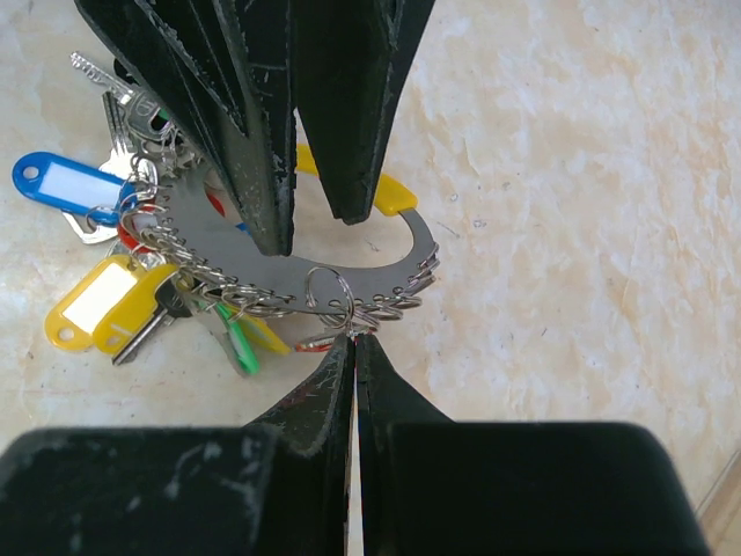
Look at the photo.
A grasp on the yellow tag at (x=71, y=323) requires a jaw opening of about 1.8 cm.
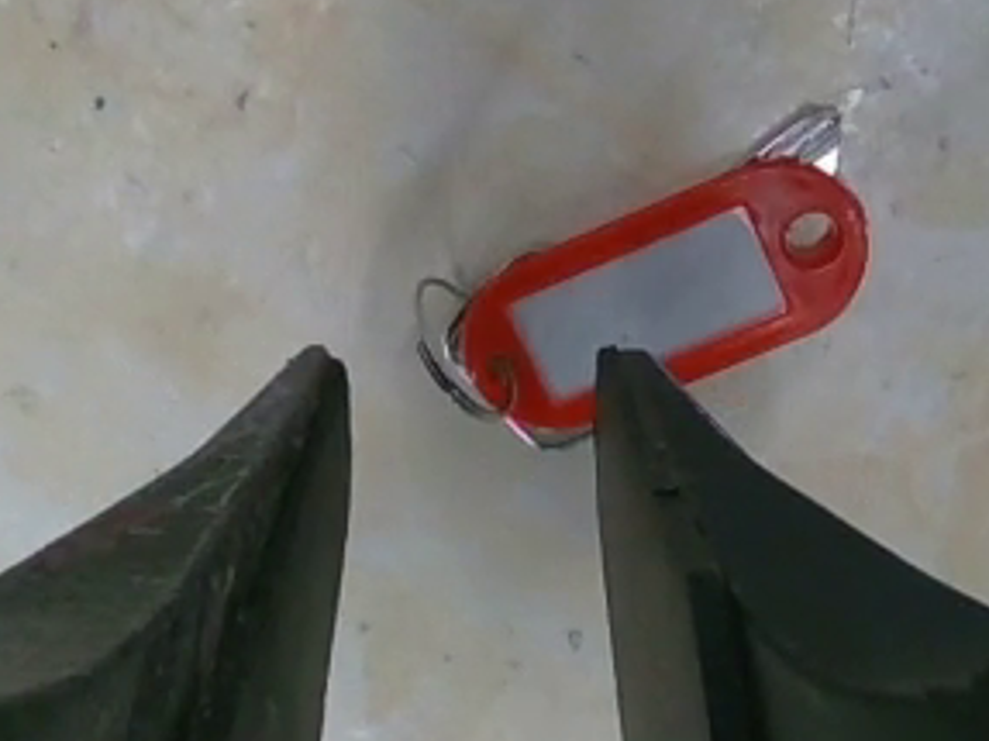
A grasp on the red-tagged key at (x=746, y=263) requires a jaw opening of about 2.2 cm.
